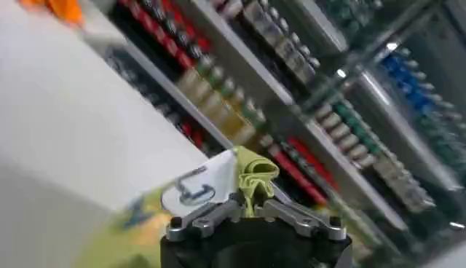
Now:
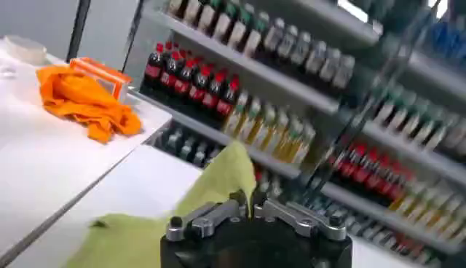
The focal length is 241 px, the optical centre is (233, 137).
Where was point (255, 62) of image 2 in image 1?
[230, 29]
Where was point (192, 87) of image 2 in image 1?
[161, 29]
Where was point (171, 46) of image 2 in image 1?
out of view
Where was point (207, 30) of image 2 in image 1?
out of view
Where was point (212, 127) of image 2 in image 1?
[169, 78]
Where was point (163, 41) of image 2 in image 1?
out of view
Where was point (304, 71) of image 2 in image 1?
[273, 56]
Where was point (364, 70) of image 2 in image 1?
[324, 74]
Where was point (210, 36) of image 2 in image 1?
out of view
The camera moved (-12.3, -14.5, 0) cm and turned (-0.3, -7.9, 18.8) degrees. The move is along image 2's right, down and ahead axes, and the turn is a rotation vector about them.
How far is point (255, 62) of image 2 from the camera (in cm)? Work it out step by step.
Match in image 1: (230, 29)
Lens distortion: small
Without the rotation = (230, 29) rotated by (0.3, 7.9, -18.8) degrees = (228, 29)
Shift in y = 29 - 62 = -33 px
Pixels from centre = 29 - 137 = -108 px
Depth = (focal length × move down - pixels from centre × move ahead) / shift = (241 × (-14.5) - (-108) × 0) / (-33) = (-3494.5 - 0) / (-33) = -3494.5 / (-33) = 105.9 cm
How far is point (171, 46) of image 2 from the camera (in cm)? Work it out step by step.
Match in image 1: out of view, so can't triangulate
Depth ≈ 118.3 cm
